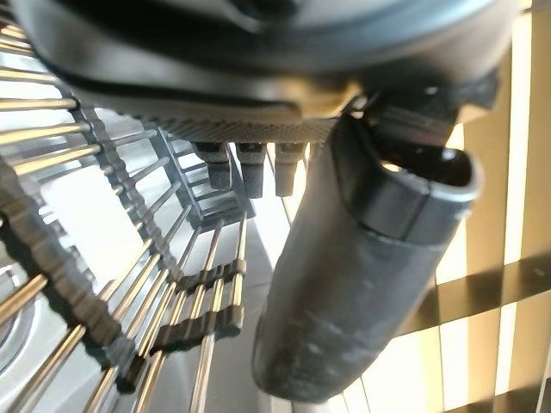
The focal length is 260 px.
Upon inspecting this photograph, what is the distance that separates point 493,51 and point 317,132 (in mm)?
45

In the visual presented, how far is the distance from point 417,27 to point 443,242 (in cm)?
3.7

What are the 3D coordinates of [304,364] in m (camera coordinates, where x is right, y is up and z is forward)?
(0.005, -0.039, 0.070)

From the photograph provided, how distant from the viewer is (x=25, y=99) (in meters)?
0.130

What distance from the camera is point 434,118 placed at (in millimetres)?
53

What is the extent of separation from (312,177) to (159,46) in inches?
1.47

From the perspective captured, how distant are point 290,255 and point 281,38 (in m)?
0.045

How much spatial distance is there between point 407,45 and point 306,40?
0.057ft

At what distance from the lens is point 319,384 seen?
2.82 inches

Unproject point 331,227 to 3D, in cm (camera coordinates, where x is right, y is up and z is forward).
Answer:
(0.9, -0.2, 5.4)

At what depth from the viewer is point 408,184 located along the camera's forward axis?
0.147 ft

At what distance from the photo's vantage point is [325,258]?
0.184ft

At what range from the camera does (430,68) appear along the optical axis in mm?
48

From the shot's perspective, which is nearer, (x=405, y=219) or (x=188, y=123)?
(x=405, y=219)

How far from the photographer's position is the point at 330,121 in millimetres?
75

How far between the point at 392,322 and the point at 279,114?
5.4 cm

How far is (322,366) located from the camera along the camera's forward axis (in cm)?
6.8

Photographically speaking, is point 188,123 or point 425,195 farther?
point 188,123

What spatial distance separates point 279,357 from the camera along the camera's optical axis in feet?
0.241

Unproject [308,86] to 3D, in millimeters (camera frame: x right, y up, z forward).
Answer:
(5, 26, 52)
